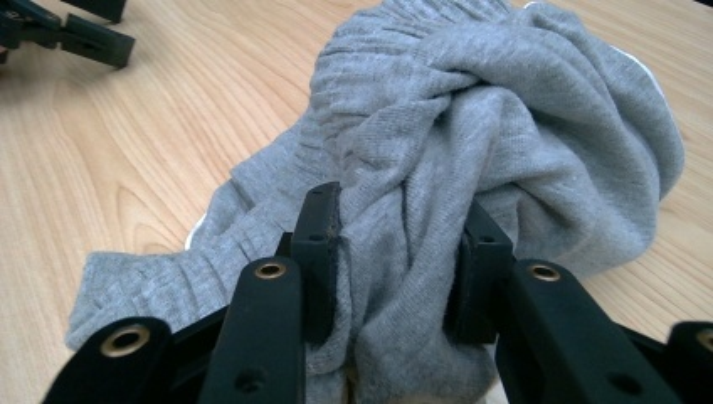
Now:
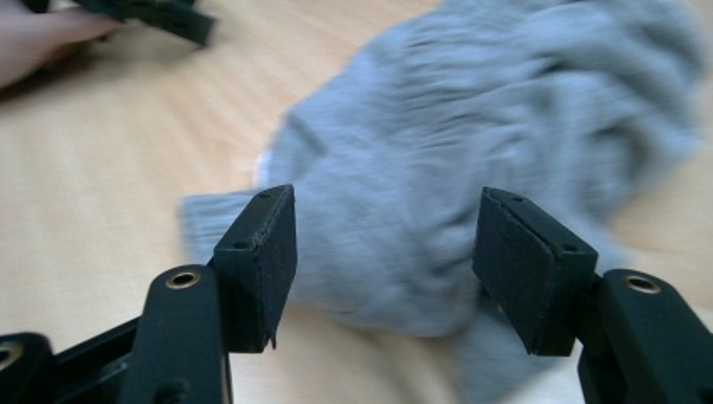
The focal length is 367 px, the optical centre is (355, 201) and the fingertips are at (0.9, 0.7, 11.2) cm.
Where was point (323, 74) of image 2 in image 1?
[239, 108]
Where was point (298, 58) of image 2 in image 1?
[218, 85]
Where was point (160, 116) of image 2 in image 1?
[56, 151]
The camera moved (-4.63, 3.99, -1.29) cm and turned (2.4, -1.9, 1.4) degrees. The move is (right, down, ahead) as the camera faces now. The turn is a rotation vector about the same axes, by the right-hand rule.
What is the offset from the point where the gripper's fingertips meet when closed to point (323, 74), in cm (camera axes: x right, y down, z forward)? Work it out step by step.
Same point in image 1: (239, 108)
Lens distortion: small
With the camera's turn undone = (239, 108) rotated by (-2.4, 1.9, -1.4) degrees = (251, 128)
Disparity in x = 251 - 323 = -72 px
Pixels from centre = 251 - 355 = -104 px
Depth = (focal length · move right - pixels from centre · move ahead) / disparity = (367 · (-4.63) - (-104) · (-1.29)) / (-72) = (-1699.21 - 134.16) / (-72) = -1833.37 / (-72) = 25.5 cm
Right of the camera = (x - centre x) · depth / focal length = (323 - 355) · 25.5 / 367 = -2.2 cm
Down from the camera = (y - centre y) · depth / focal length = (74 - 201) · 25.5 / 367 = -8.8 cm
Offset = (right, down, depth) - fingertips = (-2.2, -8.8, 25.5) - (0.9, 0.7, 11.2) = (-3.1, -9.5, 14.3) cm
If I closed now, would that point be between the fingertips? no
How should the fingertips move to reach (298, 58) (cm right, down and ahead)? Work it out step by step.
Same point in image 1: (218, 85)
Lens distortion: small
With the camera's turn undone = (218, 85) rotated by (-2.4, 1.9, -1.4) degrees = (231, 106)
Disparity in x = 231 - 298 = -67 px
Pixels from centre = 231 - 355 = -124 px
Depth = (focal length · move right - pixels from centre · move ahead) / disparity = (367 · (-4.63) - (-124) · (-1.29)) / (-67) = (-1699.21 - 159.96) / (-67) = -1859.17 / (-67) = 27.7 cm
Right of the camera = (x - centre x) · depth / focal length = (298 - 355) · 27.7 / 367 = -4.3 cm
Down from the camera = (y - centre y) · depth / focal length = (58 - 201) · 27.7 / 367 = -10.8 cm
Offset = (right, down, depth) - fingertips = (-4.3, -10.8, 27.7) - (0.9, 0.7, 11.2) = (-5.2, -11.5, 16.5) cm
If I closed now, would that point be between the fingertips? no
